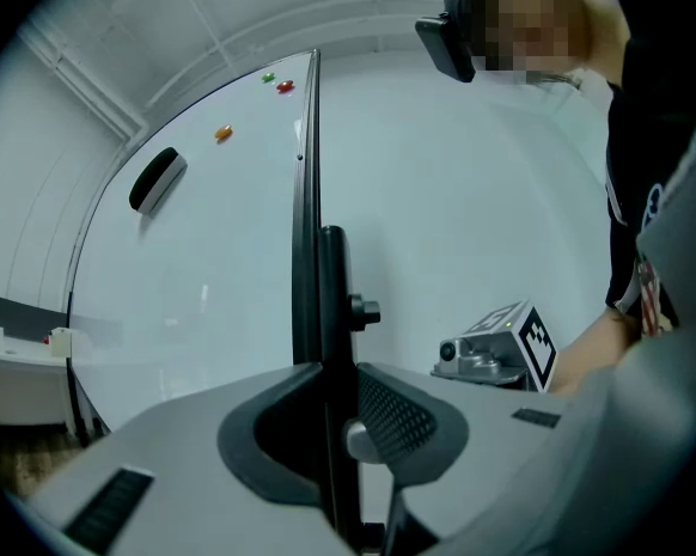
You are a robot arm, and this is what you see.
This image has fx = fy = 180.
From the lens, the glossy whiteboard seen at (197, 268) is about 25.9 inches away.
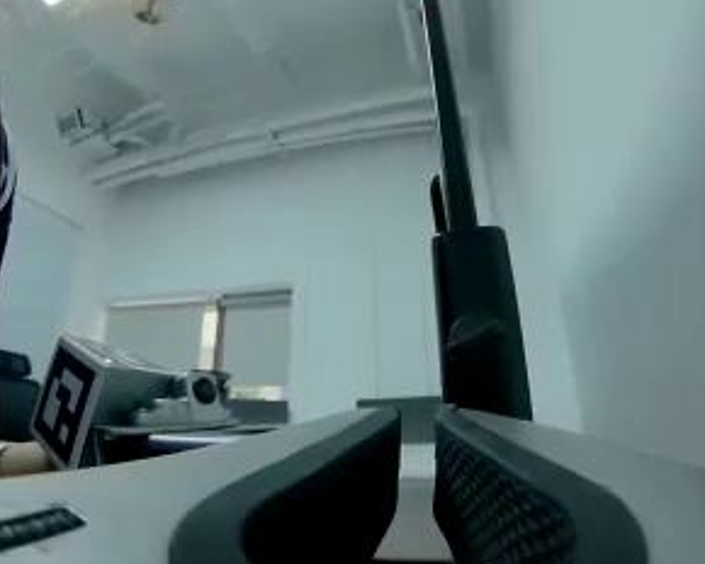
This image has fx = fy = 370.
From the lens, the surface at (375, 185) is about 97.2 inches away.
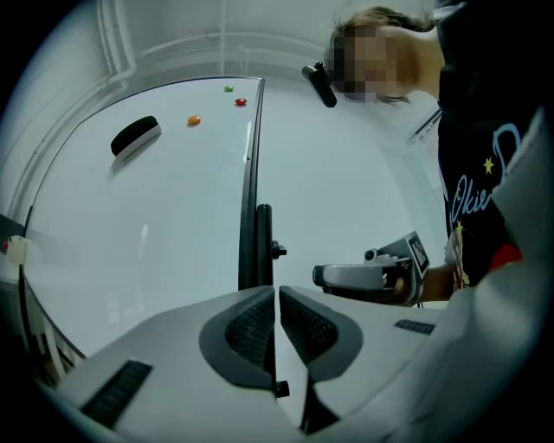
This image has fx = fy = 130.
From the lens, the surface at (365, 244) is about 21.5 inches away.
